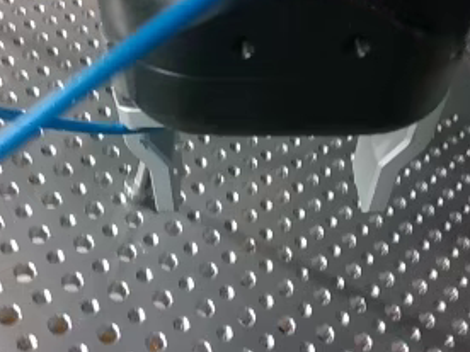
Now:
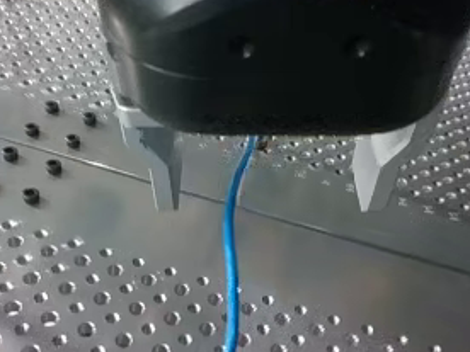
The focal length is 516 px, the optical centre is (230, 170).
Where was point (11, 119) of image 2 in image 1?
out of view
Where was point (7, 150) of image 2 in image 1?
out of view
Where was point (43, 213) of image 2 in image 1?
out of view
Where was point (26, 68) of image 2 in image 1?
out of view
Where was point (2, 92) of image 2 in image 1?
out of view
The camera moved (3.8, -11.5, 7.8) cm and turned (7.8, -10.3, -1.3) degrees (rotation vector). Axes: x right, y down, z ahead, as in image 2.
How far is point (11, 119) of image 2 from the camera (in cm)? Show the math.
Match in image 1: out of view, so can't triangulate
Depth ≈ 38.2 cm
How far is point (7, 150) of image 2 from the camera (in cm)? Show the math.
Match in image 1: out of view, so can't triangulate
Depth ≈ 35.2 cm
